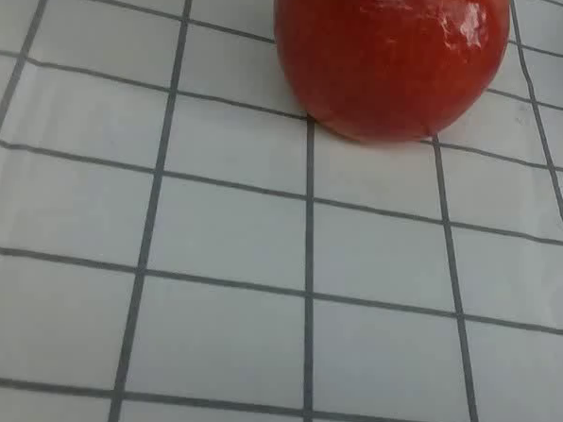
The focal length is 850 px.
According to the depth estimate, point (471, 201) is 0.29 m from the camera.
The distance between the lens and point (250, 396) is 0.21 m.
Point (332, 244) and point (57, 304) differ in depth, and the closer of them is point (57, 304).
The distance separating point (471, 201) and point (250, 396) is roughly 0.12 m.
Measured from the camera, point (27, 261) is 0.23 m away.
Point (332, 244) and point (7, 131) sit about 0.10 m from each other.
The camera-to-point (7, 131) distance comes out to 0.26 m.
